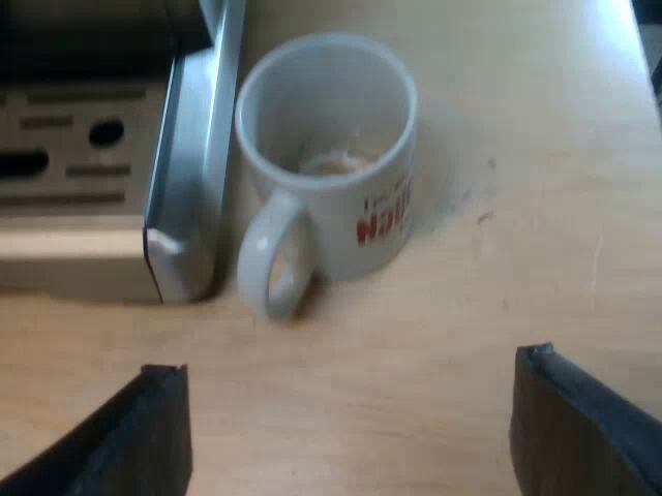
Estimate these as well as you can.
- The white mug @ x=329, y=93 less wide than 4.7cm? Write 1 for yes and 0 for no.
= 0
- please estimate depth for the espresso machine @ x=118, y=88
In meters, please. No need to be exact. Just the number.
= 0.35
